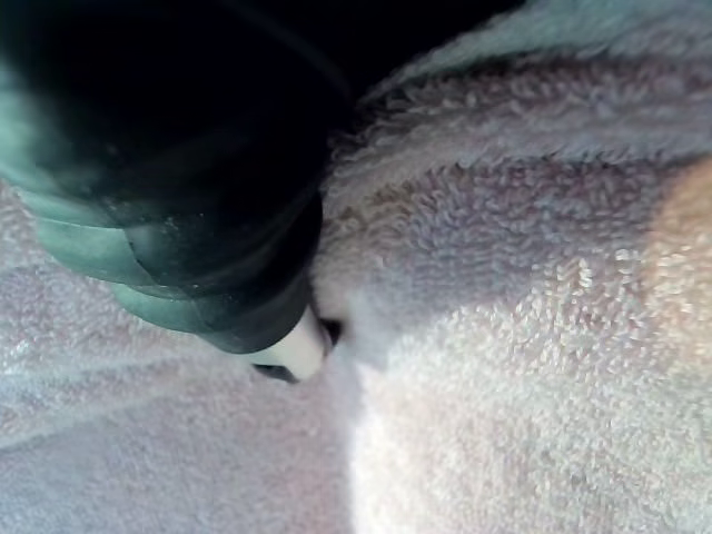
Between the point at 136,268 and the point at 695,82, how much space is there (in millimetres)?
120

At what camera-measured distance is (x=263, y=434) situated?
13.0 centimetres

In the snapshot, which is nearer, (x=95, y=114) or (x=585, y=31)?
(x=95, y=114)

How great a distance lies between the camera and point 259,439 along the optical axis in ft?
0.427

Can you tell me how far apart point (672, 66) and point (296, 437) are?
0.153 meters

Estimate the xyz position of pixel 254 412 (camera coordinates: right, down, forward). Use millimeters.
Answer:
(-35, 50, 128)

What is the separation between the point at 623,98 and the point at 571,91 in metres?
0.012

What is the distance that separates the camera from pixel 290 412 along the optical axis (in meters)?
0.130

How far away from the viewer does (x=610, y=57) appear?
7.0 centimetres

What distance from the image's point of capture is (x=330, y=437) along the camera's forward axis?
0.132 meters

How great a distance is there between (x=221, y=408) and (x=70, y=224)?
3.52 inches

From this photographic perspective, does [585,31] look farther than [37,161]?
Yes

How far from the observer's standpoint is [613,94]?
73mm

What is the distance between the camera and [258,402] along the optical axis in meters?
0.127

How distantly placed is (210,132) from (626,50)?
84mm

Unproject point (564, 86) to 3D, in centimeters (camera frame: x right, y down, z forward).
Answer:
(4.7, -4.2, 7.2)

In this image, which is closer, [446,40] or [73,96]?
[73,96]

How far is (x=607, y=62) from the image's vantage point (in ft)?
0.231

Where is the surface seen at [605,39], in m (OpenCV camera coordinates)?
(0.052, -0.048, 0.067)

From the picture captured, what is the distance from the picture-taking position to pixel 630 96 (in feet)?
0.240
